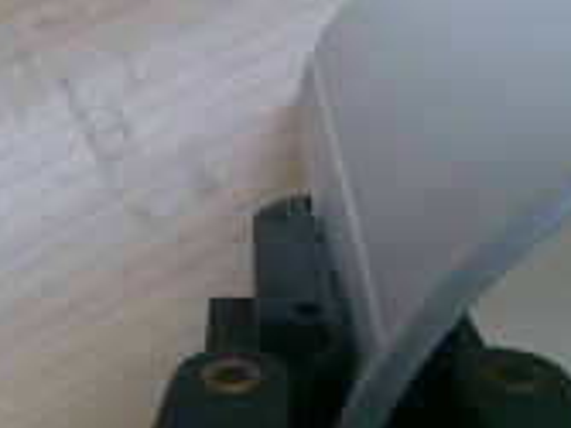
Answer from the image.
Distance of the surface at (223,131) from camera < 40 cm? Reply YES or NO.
YES

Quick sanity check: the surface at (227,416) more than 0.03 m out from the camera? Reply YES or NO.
YES

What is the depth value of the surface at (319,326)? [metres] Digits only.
0.083

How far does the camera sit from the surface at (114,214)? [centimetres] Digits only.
18.2

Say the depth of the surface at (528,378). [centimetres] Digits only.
7.6

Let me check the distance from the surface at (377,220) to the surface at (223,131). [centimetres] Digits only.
10.7

